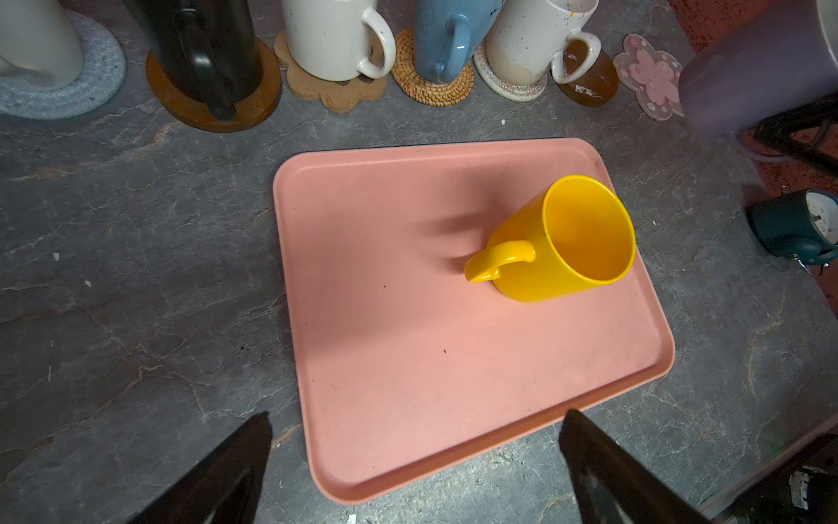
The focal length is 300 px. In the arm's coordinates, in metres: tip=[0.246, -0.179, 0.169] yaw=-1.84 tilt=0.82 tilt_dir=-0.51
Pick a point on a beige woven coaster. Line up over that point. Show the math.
Beige woven coaster: pixel (432, 93)
Spot straight below the gripper: (364, 391)
Error right in the picture ≈ 0.061 m
Error up in the picture ≈ 0.296 m
Picture right, in the arm's axes = (cos(yaw), sin(yaw)) = (cos(-1.84), sin(-1.84)) = (-0.266, -0.964)
Picture up, in the arm's axes = (-sin(yaw), cos(yaw)) = (0.964, -0.266)
Move = error right × picture right + error up × picture up = 0.061 × (-0.266, -0.964) + 0.296 × (0.964, -0.266) = (0.269, -0.138) m
Target = tip + move = (0.246, -0.179) + (0.269, -0.138) = (0.515, -0.317) m
Length of the move = √(0.269² + (-0.138)²) = 0.302 m
Lined up already (within 0.02 m)? 0.302 ≥ 0.02, so no
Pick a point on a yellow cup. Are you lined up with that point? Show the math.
Yellow cup: pixel (551, 259)
Spot straight below the gripper: (364, 391)
Error right in the picture ≈ 0.117 m
Error up in the picture ≈ 0.085 m
Picture right, in the arm's axes = (cos(yaw), sin(yaw)) = (cos(-1.84), sin(-1.84)) = (-0.266, -0.964)
Picture up, in the arm's axes = (-sin(yaw), cos(yaw)) = (0.964, -0.266)
Move = error right × picture right + error up × picture up = 0.117 × (-0.266, -0.964) + 0.085 × (0.964, -0.266) = (0.051, -0.135) m
Target = tip + move = (0.246, -0.179) + (0.051, -0.135) = (0.297, -0.314) m
Length of the move = √(0.051² + (-0.135)²) = 0.144 m
Lined up (within 0.02 m)? 0.144 ≥ 0.02, so no
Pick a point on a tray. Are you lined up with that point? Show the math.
Tray: pixel (437, 368)
Spot straight below the gripper: (364, 391)
Error right in the picture ≈ 0.063 m
Error up in the picture ≈ 0.017 m
Picture right, in the arm's axes = (cos(yaw), sin(yaw)) = (cos(-1.84), sin(-1.84)) = (-0.266, -0.964)
Picture up, in the arm's axes = (-sin(yaw), cos(yaw)) = (0.964, -0.266)
Move = error right × picture right + error up × picture up = 0.063 × (-0.266, -0.964) + 0.017 × (0.964, -0.266) = (0.000, -0.065) m
Target = tip + move = (0.246, -0.179) + (0.000, -0.065) = (0.246, -0.244) m
Length of the move = √(0.000² + (-0.065)²) = 0.065 m
Lined up (within 0.02 m)? 0.065 ≥ 0.02, so no
